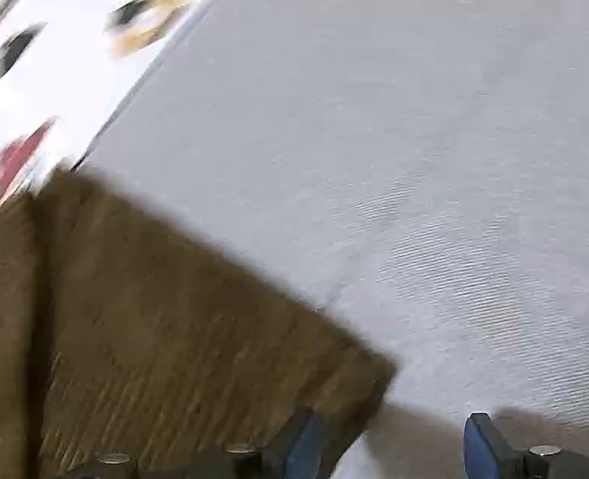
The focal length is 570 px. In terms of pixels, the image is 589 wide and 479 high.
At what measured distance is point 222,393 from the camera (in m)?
0.20

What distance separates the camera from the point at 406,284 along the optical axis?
0.696ft

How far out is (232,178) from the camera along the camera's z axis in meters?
0.27

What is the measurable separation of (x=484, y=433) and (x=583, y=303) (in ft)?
0.30

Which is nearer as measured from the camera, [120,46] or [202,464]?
[202,464]

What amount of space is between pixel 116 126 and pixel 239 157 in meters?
0.11

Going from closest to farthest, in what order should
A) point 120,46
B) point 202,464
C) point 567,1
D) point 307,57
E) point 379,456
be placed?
point 202,464
point 379,456
point 567,1
point 307,57
point 120,46

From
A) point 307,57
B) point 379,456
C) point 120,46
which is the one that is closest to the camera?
point 379,456

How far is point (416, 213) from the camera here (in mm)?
223

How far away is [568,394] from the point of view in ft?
0.55

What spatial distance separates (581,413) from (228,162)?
19.5 centimetres

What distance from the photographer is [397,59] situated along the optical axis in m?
0.26

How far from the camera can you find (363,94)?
259 mm

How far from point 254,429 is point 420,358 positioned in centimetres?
6.5

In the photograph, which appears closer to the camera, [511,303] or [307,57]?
[511,303]

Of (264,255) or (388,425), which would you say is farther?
(264,255)

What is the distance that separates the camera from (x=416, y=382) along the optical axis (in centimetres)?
19.5

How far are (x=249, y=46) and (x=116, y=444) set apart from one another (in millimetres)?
216

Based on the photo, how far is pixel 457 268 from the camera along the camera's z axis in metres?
0.21

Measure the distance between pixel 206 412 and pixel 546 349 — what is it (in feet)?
0.40

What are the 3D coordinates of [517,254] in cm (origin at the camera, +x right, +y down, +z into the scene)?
(8.1, 0.5, 19.7)

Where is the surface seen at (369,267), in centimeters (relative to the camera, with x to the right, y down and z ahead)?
(2.9, 1.1, 22.2)

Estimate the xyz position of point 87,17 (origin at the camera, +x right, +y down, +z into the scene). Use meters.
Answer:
(-0.174, -0.182, 0.422)
